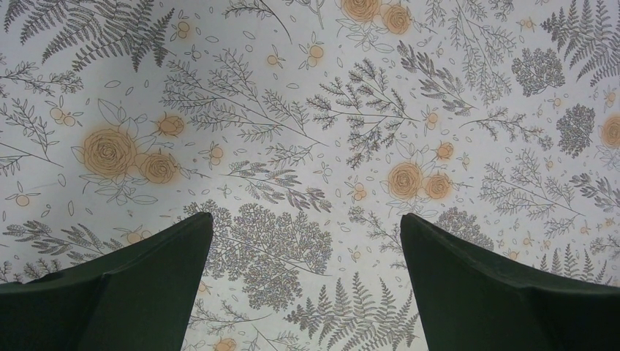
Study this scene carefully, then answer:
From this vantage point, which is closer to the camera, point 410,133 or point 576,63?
point 410,133

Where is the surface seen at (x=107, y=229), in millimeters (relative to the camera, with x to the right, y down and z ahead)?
(-178, 45, 273)

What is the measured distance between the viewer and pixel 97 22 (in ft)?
0.82

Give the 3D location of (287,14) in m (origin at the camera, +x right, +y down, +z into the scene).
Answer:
(-0.021, -0.147, 0.282)

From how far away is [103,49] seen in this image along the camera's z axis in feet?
0.83

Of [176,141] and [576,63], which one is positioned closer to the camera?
[176,141]

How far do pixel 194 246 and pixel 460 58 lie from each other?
0.32 m

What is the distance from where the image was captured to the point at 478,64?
1.090ft

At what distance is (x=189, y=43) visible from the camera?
0.878 ft

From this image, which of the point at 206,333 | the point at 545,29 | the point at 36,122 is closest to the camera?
the point at 36,122

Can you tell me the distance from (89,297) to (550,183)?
457 millimetres

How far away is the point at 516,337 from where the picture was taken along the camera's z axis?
0.217ft

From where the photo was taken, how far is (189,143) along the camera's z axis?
0.915 ft

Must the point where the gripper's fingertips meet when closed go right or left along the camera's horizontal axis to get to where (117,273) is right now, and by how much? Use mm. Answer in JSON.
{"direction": "left", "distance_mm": 46}

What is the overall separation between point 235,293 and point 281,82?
0.681 ft

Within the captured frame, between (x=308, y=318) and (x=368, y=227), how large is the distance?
11.4cm

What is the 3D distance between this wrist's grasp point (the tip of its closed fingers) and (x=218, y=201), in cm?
16.5

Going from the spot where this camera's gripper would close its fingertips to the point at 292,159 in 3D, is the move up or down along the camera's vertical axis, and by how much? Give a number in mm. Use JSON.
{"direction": "up", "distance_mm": 38}

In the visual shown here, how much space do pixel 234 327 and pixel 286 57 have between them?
0.27 meters

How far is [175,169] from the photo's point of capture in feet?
0.92

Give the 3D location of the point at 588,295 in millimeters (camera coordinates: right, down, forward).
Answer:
(44, 19, 50)

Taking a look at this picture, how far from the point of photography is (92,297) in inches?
2.67

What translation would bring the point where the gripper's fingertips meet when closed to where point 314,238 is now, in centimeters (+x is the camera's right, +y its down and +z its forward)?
(0.6, 4.1, 16.9)

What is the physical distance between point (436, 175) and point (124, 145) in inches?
12.01

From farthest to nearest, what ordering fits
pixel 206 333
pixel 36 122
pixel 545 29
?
1. pixel 545 29
2. pixel 206 333
3. pixel 36 122

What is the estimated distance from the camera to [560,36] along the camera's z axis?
0.35 meters

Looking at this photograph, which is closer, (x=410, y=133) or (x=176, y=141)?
(x=176, y=141)
